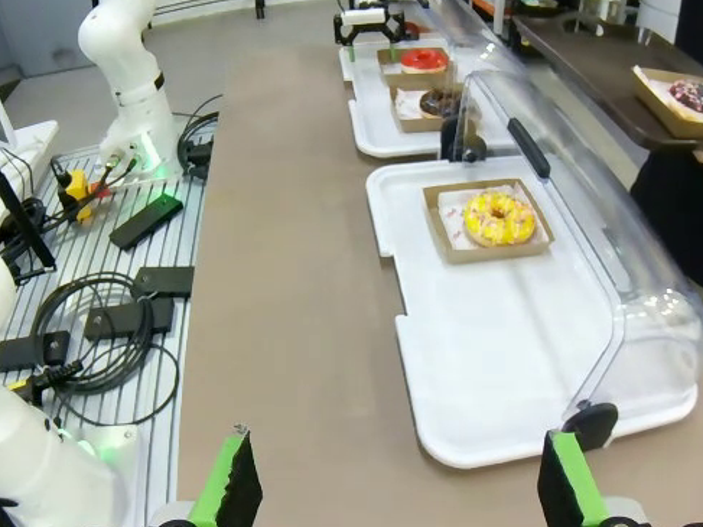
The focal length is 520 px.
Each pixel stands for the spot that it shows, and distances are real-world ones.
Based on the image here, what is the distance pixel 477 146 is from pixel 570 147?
0.855 ft

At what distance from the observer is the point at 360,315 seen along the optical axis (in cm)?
59.5

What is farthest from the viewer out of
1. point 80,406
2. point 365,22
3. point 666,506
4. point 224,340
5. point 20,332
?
point 365,22

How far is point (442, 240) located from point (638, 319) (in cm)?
32.2

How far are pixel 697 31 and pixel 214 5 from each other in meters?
4.23

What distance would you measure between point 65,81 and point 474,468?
4.14 metres

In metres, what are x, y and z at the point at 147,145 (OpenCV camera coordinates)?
(-0.440, -0.259, 1.054)

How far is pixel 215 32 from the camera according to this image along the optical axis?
370.9 centimetres

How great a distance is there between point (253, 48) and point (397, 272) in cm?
323.4

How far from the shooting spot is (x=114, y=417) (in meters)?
0.68

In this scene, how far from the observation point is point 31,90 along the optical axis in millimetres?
3488

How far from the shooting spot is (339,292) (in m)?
0.62

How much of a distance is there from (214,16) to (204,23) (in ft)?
0.59

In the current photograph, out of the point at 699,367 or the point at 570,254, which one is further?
the point at 570,254

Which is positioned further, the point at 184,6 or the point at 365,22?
the point at 184,6

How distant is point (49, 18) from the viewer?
3.32 m

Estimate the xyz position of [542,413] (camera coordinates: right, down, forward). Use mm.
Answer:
(191, 149, 483)

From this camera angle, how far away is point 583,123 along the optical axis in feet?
8.33

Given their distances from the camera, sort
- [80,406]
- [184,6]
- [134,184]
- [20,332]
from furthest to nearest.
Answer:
[184,6]
[134,184]
[20,332]
[80,406]

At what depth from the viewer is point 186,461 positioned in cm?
47.8

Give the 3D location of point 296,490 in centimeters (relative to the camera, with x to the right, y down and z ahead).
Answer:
(-5.2, 21.1, 45.4)

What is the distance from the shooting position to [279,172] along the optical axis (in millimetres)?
807

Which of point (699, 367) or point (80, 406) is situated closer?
point (699, 367)
